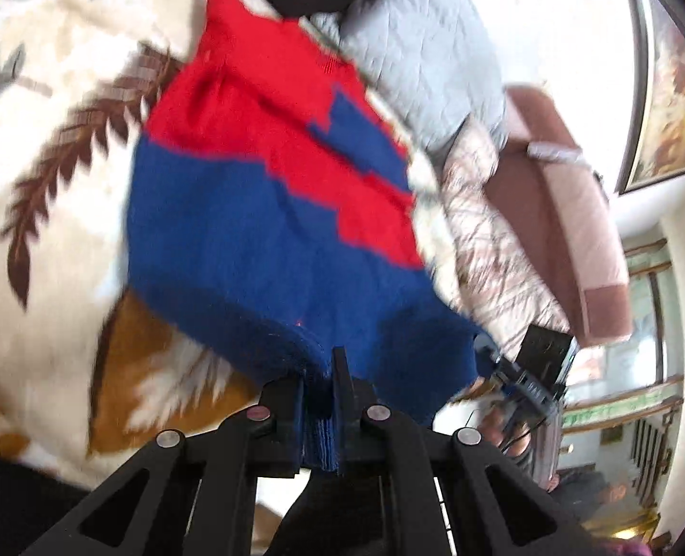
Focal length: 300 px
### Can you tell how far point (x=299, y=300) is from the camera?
About 21.9cm from the camera.

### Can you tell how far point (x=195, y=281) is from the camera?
About 14.7cm from the camera.

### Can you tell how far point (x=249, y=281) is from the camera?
About 18.2cm from the camera.

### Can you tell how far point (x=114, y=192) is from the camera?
About 12.2cm from the camera.

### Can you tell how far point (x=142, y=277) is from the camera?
About 12.7cm from the camera.

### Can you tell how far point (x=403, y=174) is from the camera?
About 43.4cm from the camera.

